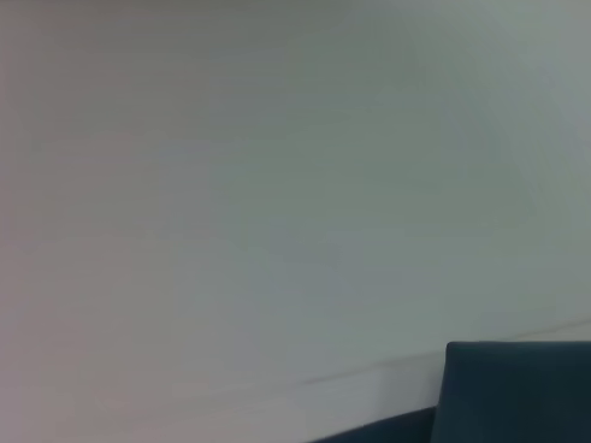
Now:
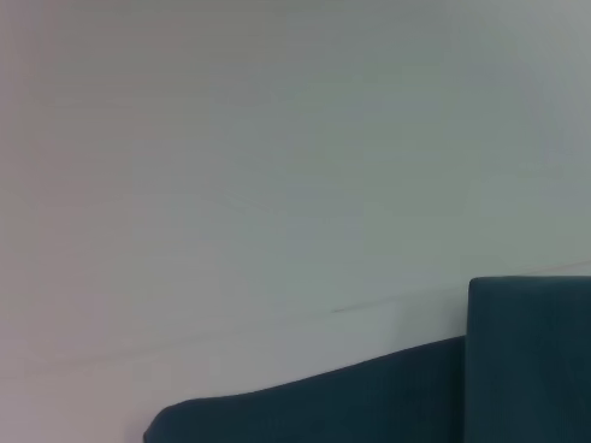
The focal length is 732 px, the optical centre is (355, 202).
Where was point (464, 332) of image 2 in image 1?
[436, 402]
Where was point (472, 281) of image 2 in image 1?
[448, 345]
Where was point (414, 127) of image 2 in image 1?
[391, 183]
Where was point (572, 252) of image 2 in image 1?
[549, 314]
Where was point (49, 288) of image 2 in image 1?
[18, 359]
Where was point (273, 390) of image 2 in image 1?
out of view
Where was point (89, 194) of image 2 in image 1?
[62, 257]
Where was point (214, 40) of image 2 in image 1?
[192, 94]
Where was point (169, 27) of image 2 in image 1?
[147, 81]
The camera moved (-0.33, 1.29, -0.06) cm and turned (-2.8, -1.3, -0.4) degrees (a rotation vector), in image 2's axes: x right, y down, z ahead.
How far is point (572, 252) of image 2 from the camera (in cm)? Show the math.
Match in image 1: (549, 314)
Lens distortion: small
Corrected for the turn = (549, 314) rotated by (2.8, 1.3, 0.4) degrees = (565, 280)
Shift in y = 280 - 252 = 28 px
Pixels from centre = 280 - 202 = 78 px
Depth = (focal length * move down - pixels from centre * move ahead) / shift = (732 * 1.29 - 78 * (-0.06)) / 28 = (944.28 - (-4.68)) / 28 = 948.96 / 28 = 33.9 cm
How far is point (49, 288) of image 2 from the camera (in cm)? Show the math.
Match in image 1: (18, 359)
Lens distortion: small
Corrected for the turn = (18, 359) rotated by (2.8, 1.3, 0.4) degrees = (40, 318)
Shift in y = 318 - 288 = 30 px
Pixels from centre = 318 - 202 = 116 px
Depth = (focal length * move down - pixels from centre * move ahead) / shift = (732 * 1.29 - 116 * (-0.06)) / 30 = (944.28 - (-6.96)) / 30 = 951.24 / 30 = 31.7 cm
